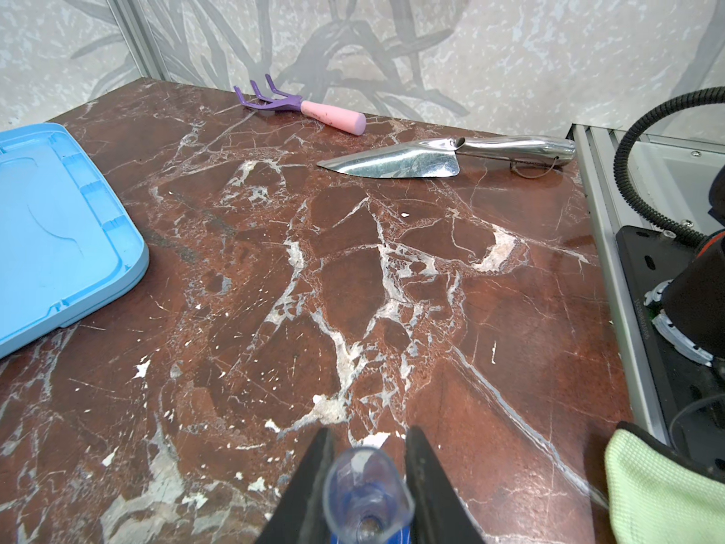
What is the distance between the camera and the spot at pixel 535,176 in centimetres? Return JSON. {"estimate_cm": 34.9}
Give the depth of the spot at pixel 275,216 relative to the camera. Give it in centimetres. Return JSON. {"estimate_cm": 30.9}
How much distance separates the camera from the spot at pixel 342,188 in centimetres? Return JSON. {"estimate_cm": 33.6}
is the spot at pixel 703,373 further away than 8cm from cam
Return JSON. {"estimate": true}
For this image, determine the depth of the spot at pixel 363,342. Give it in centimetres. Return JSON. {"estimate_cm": 22.0}
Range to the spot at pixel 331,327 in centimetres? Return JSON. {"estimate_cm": 22.8}
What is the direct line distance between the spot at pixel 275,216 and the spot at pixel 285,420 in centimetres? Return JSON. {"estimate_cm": 18.7}
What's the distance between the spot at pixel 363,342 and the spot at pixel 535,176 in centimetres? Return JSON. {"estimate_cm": 28.3}
